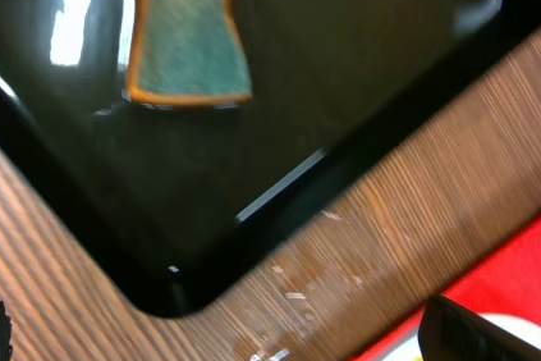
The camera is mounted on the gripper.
**In a straight line, how far is the black tray located at <354, 82> from the fingertips in inches? Just the number.**
6.8

**fingertips to the sponge located at <186, 36>, forward component along the gripper's axis only in inches? Just the number.**
4.4

**State whether the sponge located at <186, 36> appears left or right of the gripper.**
left

